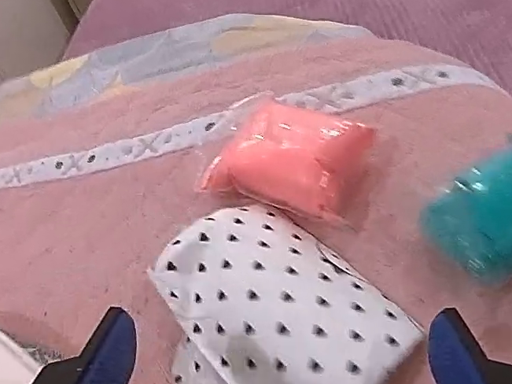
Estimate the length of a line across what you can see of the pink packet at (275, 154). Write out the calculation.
Actual span ~ 5.8 cm
Edge pixels: (226, 142), (365, 177)
Span in the image = sqrt((365 - 226)**2 + (177 - 142)**2) = 143 px
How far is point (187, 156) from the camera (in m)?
0.224
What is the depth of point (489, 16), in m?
0.557
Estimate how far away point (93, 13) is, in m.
0.874
